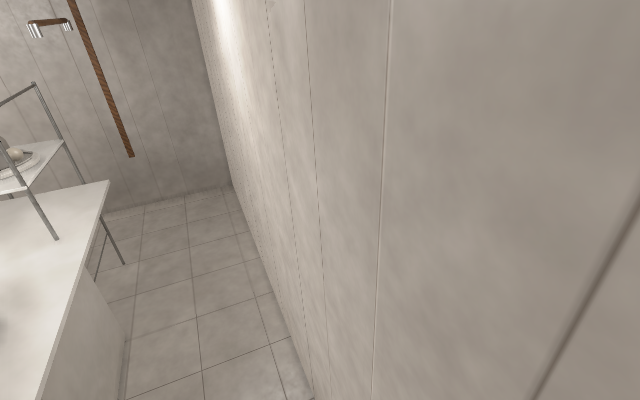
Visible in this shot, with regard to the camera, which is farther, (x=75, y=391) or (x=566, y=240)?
(x=75, y=391)

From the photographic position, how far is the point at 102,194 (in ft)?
7.820

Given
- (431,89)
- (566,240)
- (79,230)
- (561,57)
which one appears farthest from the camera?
(79,230)

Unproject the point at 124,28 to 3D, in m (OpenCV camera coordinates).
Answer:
(-1.837, -1.612, 3.051)

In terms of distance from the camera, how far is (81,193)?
2.416m

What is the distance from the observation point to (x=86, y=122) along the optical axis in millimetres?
3285

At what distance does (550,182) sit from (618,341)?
125 millimetres

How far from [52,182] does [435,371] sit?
4.207 metres

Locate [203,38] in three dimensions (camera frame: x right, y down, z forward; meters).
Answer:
(-1.047, -1.451, 2.917)

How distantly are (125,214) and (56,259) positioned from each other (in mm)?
2127

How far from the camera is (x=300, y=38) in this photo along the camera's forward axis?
0.688 meters

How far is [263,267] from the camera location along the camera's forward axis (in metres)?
2.858

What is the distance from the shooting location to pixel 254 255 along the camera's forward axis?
9.846 ft

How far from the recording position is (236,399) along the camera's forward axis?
191.4cm

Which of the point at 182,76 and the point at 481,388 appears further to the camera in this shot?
the point at 182,76

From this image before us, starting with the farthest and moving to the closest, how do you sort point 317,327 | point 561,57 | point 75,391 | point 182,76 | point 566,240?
1. point 182,76
2. point 75,391
3. point 317,327
4. point 566,240
5. point 561,57

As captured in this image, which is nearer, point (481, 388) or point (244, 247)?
point (481, 388)

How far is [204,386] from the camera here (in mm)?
1990

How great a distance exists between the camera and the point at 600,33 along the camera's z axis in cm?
20.4

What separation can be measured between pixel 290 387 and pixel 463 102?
2.068m

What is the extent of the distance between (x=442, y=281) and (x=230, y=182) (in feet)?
13.111

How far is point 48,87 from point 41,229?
1785 mm

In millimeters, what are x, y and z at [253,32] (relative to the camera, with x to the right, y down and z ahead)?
(-220, -553, 1072)
